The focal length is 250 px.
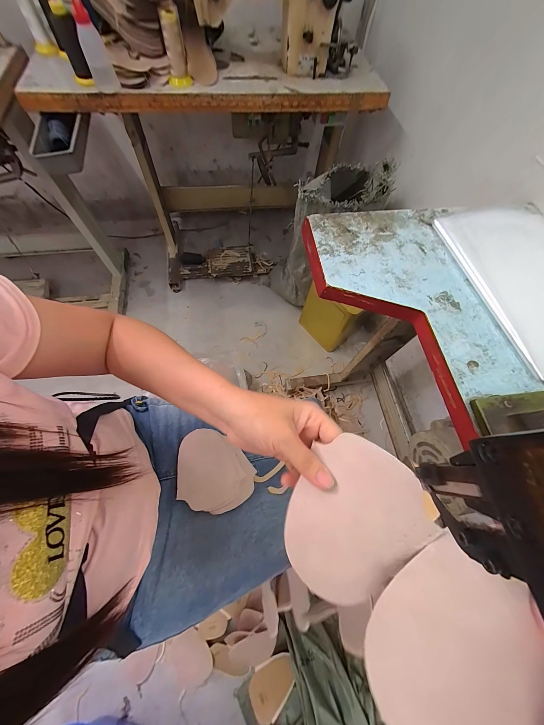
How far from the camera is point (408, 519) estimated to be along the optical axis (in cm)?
16.7

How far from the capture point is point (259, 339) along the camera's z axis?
1207 mm

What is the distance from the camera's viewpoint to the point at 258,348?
119.6 centimetres

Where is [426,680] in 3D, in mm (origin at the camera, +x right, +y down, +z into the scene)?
(88, 182, 141)

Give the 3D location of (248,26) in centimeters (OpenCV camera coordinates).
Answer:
(-7.5, -104.4, 76.3)

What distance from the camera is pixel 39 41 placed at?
0.625 m

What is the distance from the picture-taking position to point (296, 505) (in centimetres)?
20.6

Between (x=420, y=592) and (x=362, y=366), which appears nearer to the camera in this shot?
(x=420, y=592)

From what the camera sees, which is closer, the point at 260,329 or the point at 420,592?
the point at 420,592

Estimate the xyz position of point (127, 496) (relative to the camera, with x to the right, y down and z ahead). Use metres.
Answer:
(-0.181, 0.168, 0.305)

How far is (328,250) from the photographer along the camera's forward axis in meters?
0.452

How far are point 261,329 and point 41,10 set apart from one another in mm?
1058

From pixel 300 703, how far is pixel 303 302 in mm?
1294

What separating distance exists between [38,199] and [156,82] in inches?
40.17

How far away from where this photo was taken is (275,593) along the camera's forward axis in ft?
1.991

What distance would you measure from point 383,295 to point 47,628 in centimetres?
52.5

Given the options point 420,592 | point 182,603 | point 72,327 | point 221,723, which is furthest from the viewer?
point 221,723

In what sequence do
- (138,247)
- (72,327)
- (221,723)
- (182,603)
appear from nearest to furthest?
(72,327), (182,603), (221,723), (138,247)

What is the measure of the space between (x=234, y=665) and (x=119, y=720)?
33.0cm

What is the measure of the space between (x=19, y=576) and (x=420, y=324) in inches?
20.99

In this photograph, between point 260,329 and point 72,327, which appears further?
point 260,329

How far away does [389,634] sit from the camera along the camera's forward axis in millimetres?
153

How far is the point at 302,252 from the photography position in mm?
915
